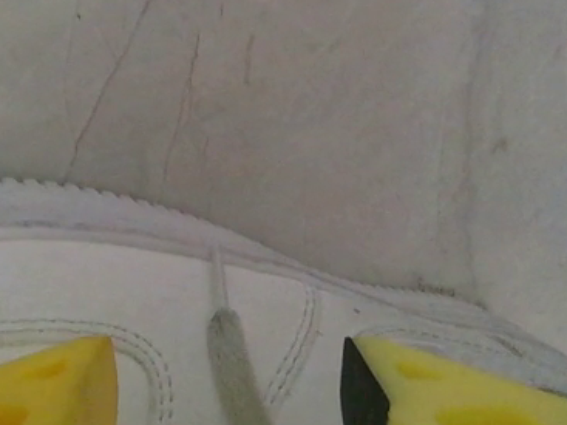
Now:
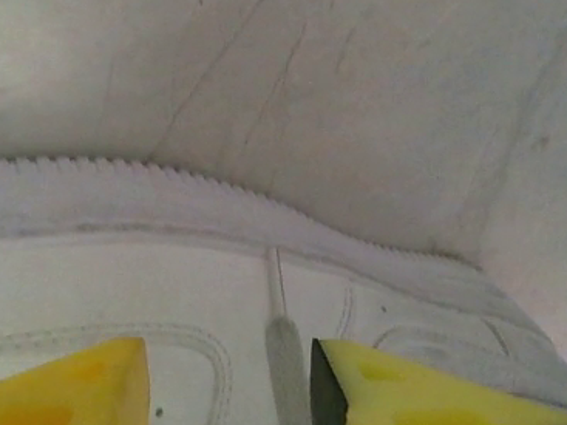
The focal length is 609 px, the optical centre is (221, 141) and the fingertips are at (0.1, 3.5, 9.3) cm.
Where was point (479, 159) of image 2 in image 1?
[438, 171]
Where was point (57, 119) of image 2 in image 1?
out of view
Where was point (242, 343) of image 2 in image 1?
[180, 346]
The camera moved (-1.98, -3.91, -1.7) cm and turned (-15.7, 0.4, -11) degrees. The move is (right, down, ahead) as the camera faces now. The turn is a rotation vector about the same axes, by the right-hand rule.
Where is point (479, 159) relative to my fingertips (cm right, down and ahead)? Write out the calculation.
In image 1: (438, 171)
Lens distortion: small
Corrected for the turn = (438, 171) rotated by (15.7, -0.4, 11) degrees = (443, 45)
Shift in y = 45 − 159 = -114 px
Pixels from centre = 45 − 141 = -96 px
Depth = (focal length × move down − pixels from centre × move ahead) ÷ shift = (609 × (-3.91) − (-96) × (-1.7)) ÷ (-114) = (-2381.19 − 163.2) ÷ (-114) = -2544.39 ÷ (-114) = 22.3 cm
Right of the camera = (x − centre x) × depth ÷ focal length = (479 − 221) × 22.3 ÷ 609 = 9.4 cm
Down from the camera = (y − centre y) × depth ÷ focal length = (159 − 141) × 22.3 ÷ 609 = 0.7 cm
Offset = (right, down, depth) − fingertips = (9.4, 0.7, 22.3) − (0.1, 3.5, 9.3) = (9.3, -2.8, 13.0) cm
Is that point where the fingertips would close? no
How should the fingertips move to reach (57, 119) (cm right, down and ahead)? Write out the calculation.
In image 1: out of view, so can't triangulate
Depth ≈ 14.6 cm
Right of the camera = (x − centre x) × depth ÷ focal length = (57 − 221) × 14.6 ÷ 609 = -3.9 cm
Down from the camera = (y − centre y) × depth ÷ focal length = (119 − 141) × 14.6 ÷ 609 = -0.5 cm
Offset = (right, down, depth) − fingertips = (-3.9, -0.5, 14.6) − (0.1, 3.5, 9.3) = (-4.0, -4.0, 5.3) cm
Is that point where the fingertips would close? no
